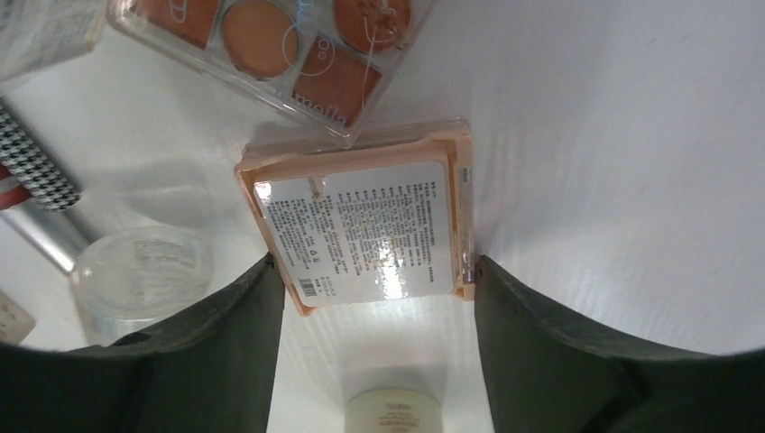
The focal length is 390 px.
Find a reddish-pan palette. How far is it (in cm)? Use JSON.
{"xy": [271, 45], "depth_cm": 9.6}
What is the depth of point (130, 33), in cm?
9.7
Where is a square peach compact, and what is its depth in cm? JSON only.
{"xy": [370, 220], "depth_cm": 11.7}
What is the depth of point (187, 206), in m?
0.133
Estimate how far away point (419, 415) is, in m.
0.198
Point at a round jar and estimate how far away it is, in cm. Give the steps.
Position in the image: (392, 410)
Opposite edges: (345, 410), (441, 410)
Span in pixels = 441 − 345 = 96 px
Actual span ≈ 5.2 cm
Depth = focal length × actual span ÷ span in pixels = 390 × 5.2 ÷ 96 = 21.1 cm
